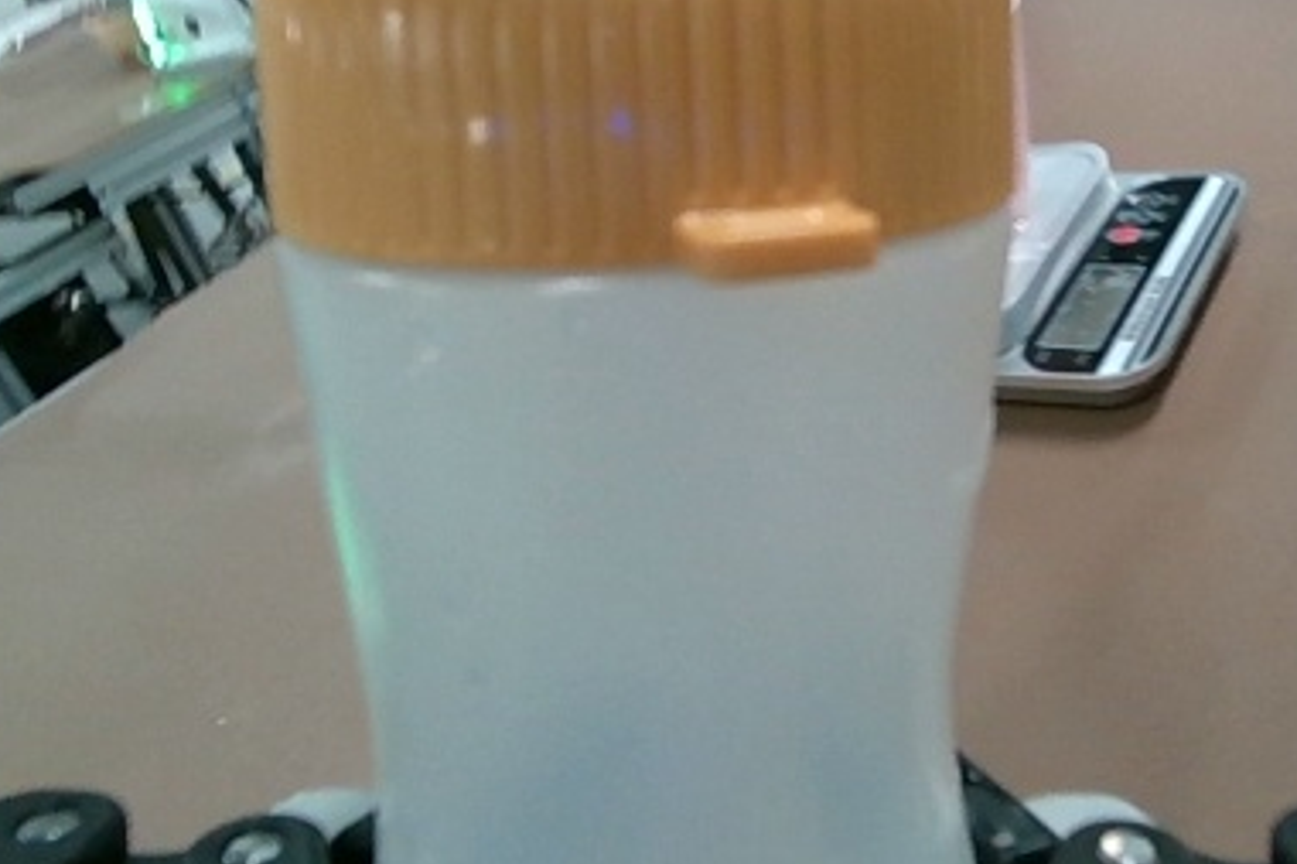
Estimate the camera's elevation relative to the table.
The camera is at 25.9cm.
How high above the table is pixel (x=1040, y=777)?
Its height is 0.0cm.
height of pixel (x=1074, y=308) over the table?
It's 2.1cm up.
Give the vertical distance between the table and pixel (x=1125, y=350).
Its height is 2.1cm.
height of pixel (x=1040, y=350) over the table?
Its height is 2.1cm.
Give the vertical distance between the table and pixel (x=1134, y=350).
Its height is 2.0cm.
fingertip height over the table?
I'd estimate 14.3cm.
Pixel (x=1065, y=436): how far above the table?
Its height is 0.0cm.
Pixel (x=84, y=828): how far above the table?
It's 19.4cm up.
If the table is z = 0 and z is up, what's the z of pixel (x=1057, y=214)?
Its height is 3.3cm.
